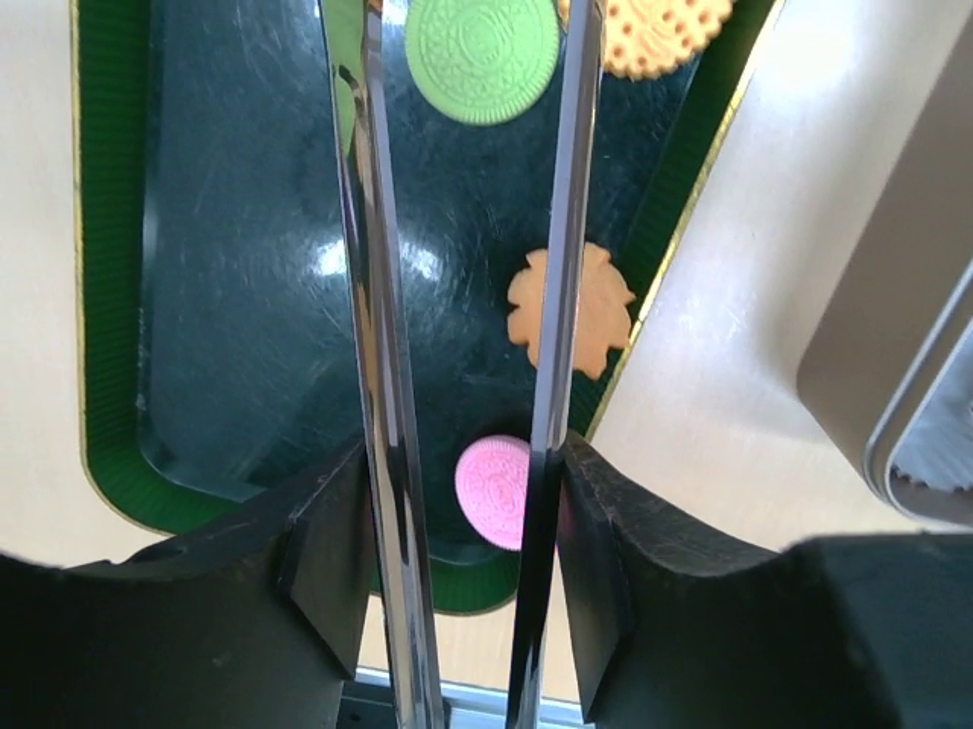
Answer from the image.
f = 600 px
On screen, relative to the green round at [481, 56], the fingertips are lower.
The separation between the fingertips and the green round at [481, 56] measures 106mm.
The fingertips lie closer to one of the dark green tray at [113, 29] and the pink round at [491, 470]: the pink round.
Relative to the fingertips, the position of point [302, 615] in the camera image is lower.
